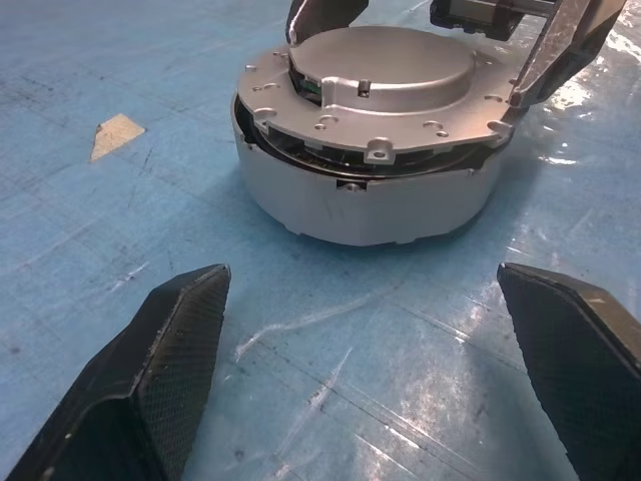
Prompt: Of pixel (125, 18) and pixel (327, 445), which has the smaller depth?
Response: pixel (327, 445)

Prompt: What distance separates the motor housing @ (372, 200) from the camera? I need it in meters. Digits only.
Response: 0.109

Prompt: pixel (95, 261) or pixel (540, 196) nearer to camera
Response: pixel (95, 261)

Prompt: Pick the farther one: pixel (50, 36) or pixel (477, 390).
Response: pixel (50, 36)

